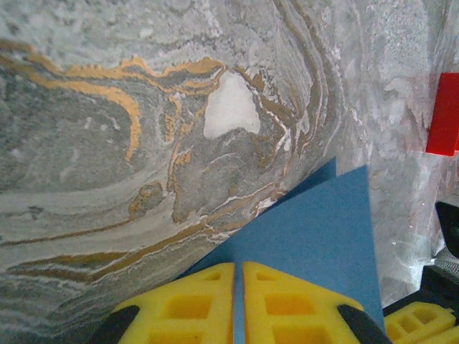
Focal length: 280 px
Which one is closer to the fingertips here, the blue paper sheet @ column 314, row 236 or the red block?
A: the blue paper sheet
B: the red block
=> A: the blue paper sheet
